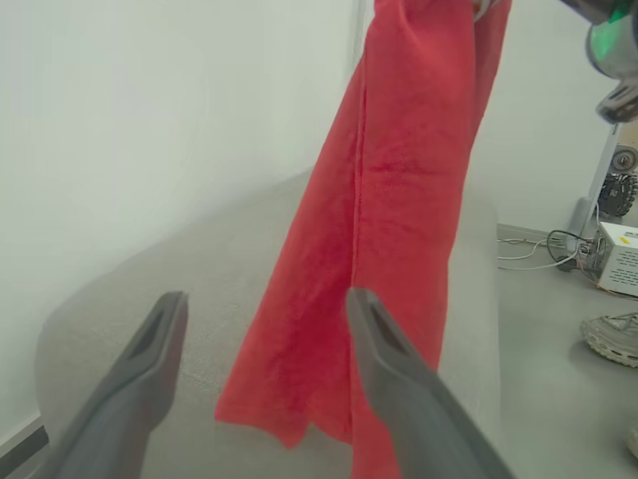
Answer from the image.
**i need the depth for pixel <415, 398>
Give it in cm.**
7.7

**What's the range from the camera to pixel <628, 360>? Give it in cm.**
97.3

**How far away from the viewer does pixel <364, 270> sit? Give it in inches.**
8.4

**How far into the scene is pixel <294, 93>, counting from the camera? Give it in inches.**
51.3

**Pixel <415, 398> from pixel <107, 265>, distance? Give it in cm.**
78.4

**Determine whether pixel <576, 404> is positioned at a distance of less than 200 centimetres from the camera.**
yes

